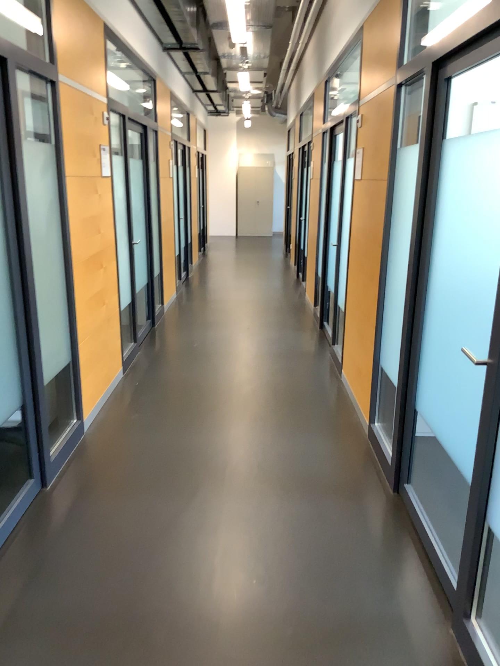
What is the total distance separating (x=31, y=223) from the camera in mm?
2744

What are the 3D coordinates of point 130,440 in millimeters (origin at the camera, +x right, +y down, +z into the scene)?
(-738, 709, 3438)

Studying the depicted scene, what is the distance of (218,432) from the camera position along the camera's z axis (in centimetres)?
355

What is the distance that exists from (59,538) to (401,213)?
2.29 metres

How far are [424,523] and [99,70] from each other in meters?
3.43

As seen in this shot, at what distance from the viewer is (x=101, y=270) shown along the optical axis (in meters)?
3.93

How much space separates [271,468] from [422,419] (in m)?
0.92

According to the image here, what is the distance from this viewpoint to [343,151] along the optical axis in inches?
175

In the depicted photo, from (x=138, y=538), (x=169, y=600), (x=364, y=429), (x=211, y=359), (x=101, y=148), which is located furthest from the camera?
(x=211, y=359)

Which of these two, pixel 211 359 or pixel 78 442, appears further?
pixel 211 359

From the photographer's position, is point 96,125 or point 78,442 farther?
point 96,125

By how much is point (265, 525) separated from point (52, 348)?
150cm

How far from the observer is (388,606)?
2111 millimetres

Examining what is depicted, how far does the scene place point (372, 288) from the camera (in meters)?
3.41

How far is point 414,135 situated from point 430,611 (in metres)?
2.00

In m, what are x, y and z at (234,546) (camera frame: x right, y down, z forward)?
(-0.06, 0.98, 2.44)

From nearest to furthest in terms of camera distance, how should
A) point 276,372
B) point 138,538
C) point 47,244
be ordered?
point 138,538
point 47,244
point 276,372

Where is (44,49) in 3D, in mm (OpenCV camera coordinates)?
(-1076, -1453, 2908)

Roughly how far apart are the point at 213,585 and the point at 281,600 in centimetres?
28

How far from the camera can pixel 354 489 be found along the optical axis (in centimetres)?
292

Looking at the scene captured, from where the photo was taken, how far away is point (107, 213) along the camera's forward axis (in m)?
4.00

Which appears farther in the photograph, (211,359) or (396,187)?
(211,359)

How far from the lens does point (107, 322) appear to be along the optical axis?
4031 mm
